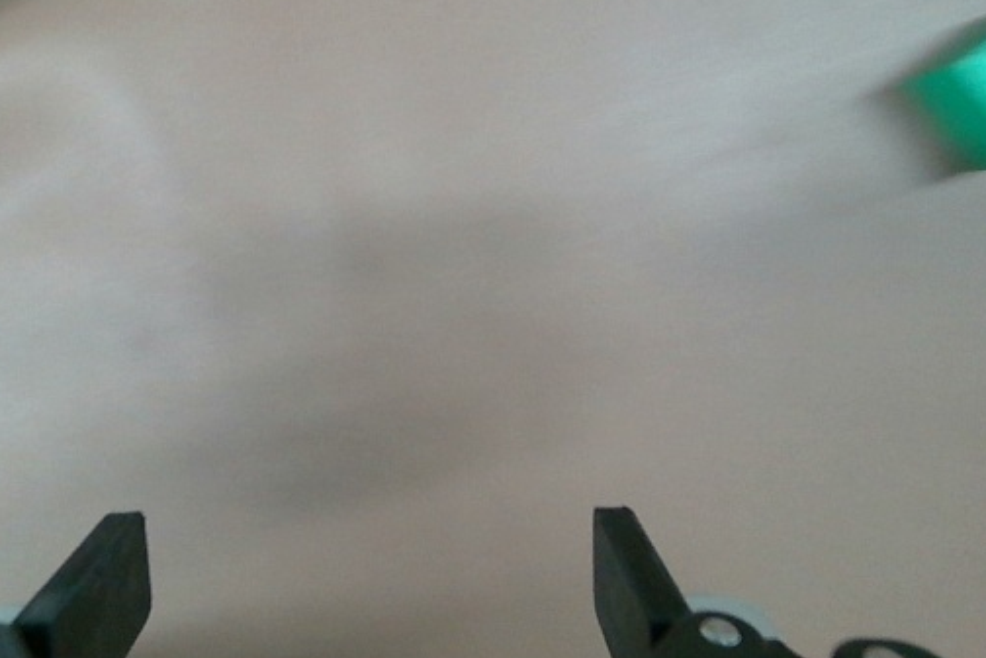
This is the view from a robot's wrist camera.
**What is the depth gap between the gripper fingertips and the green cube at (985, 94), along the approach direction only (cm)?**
Approximately 12.4 cm

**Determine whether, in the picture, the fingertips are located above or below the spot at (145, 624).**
Above

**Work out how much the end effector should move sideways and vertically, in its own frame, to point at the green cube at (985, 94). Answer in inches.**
Right: 8.7 in, then up: 4.0 in

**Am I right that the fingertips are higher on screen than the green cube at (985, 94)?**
No

